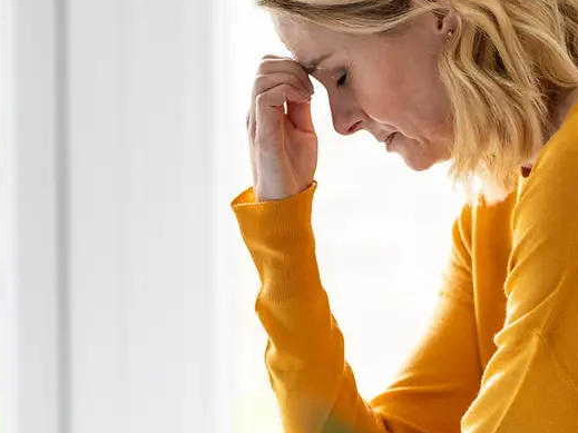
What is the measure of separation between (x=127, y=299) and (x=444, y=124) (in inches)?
65.9

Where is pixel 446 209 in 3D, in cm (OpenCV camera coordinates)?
(26, -1, 495)

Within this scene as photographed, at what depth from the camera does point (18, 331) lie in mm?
4704

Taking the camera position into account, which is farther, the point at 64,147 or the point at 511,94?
the point at 64,147

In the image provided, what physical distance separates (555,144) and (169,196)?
83.2 inches

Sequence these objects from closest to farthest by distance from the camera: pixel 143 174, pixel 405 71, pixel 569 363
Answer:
pixel 569 363 → pixel 405 71 → pixel 143 174

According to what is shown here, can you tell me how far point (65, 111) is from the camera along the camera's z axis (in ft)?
15.3

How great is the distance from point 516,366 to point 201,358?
220cm

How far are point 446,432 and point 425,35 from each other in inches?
26.7

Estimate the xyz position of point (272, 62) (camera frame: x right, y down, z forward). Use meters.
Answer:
(-0.02, -0.17, 3.37)

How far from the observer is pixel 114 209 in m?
4.66

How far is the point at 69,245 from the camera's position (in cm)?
467

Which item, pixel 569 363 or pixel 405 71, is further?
pixel 405 71

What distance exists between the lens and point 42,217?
4676 millimetres

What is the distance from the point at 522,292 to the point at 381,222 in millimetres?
2352

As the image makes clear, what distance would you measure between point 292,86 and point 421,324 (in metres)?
1.68

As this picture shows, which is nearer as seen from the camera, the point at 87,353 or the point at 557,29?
the point at 557,29

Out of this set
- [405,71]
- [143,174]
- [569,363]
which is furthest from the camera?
[143,174]

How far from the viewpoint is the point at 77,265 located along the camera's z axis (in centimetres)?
466

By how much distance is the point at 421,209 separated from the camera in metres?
4.92

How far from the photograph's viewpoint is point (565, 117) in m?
2.83

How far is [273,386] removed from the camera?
336cm

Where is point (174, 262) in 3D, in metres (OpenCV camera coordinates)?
(-0.18, 0.07, 4.66)
